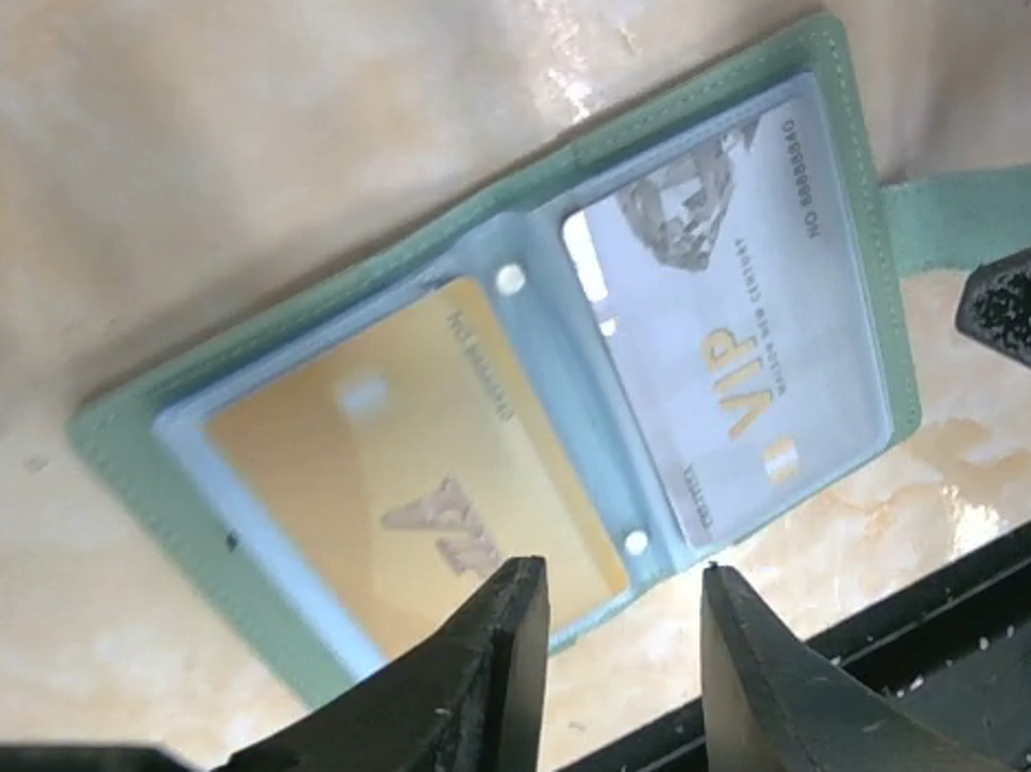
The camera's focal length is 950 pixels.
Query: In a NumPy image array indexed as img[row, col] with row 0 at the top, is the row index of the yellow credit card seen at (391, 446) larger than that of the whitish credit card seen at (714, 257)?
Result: Yes.
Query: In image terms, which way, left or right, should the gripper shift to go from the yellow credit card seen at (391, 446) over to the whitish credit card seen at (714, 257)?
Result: Right.
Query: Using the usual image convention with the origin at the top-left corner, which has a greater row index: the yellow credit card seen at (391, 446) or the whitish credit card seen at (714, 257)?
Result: The yellow credit card.
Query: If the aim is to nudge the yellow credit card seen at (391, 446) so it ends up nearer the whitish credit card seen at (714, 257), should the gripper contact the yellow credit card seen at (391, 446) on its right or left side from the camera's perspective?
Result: Left.
